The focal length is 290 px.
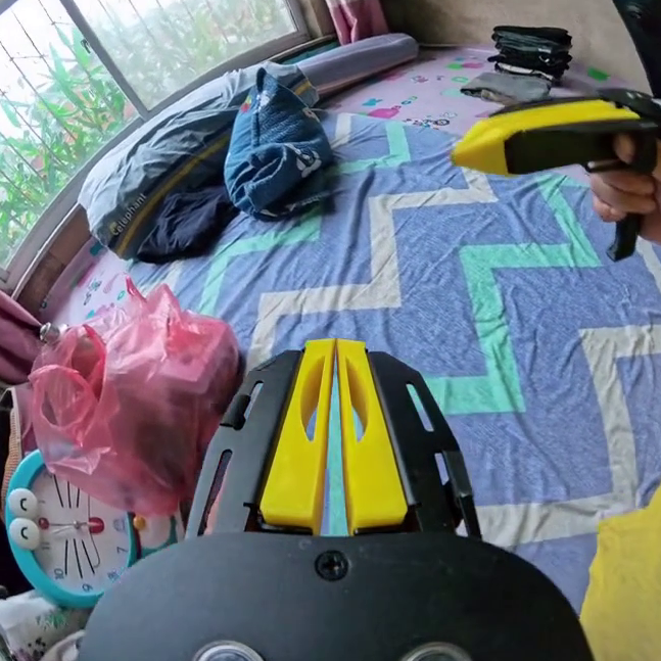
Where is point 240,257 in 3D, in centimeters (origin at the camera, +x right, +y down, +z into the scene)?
(-23.3, -18.8, 71.7)

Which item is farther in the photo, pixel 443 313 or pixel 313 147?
pixel 313 147

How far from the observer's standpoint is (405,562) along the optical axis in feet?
0.14

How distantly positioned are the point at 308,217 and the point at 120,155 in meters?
0.88

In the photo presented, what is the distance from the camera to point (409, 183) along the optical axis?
0.67 meters

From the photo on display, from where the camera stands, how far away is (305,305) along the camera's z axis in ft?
1.90

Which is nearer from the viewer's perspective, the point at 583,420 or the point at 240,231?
the point at 583,420

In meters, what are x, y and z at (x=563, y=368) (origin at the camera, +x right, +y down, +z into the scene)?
(0.378, 0.057, 0.370)

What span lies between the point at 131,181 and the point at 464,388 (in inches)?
45.87

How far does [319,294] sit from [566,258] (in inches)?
20.44

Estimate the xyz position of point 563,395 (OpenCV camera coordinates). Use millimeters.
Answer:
(365, 99, 352)

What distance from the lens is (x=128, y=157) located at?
2.696 ft

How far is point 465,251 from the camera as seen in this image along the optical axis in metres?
0.53

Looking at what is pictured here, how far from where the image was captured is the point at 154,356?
43.9 centimetres

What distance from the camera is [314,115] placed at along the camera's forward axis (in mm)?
760

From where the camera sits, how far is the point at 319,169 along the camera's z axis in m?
0.73

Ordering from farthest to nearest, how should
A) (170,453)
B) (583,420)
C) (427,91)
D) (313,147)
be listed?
(427,91)
(313,147)
(170,453)
(583,420)

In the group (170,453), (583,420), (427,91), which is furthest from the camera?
(427,91)

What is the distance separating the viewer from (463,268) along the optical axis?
51.2 cm

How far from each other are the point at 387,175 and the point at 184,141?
2.418 ft

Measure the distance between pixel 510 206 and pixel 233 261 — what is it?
0.69 metres

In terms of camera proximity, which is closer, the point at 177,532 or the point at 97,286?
the point at 177,532

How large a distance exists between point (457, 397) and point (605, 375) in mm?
272
